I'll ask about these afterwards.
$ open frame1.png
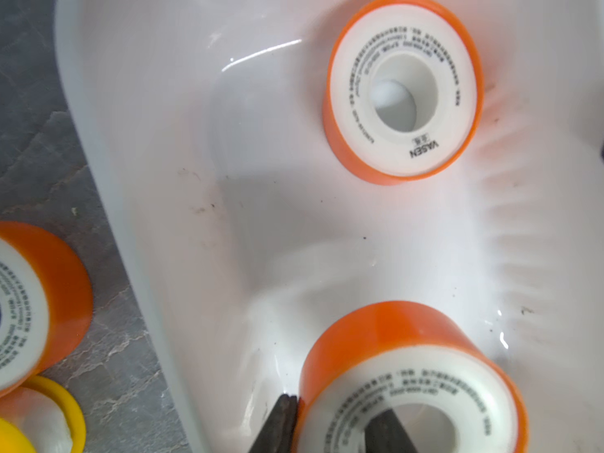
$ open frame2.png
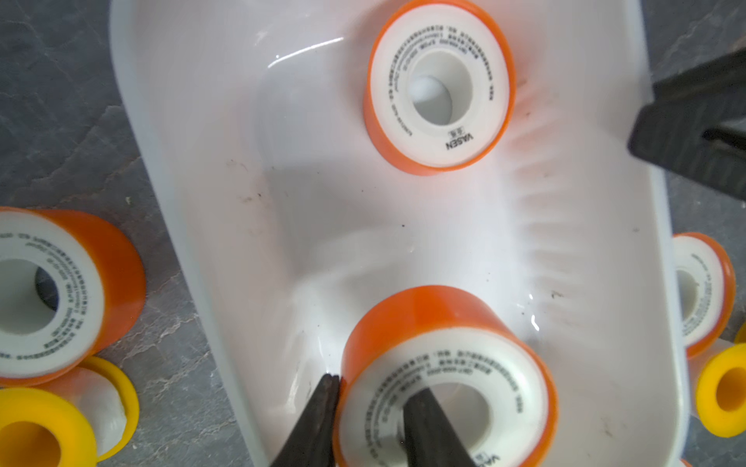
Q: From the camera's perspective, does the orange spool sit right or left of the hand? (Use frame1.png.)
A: Left
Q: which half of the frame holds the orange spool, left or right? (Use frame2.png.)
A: Left
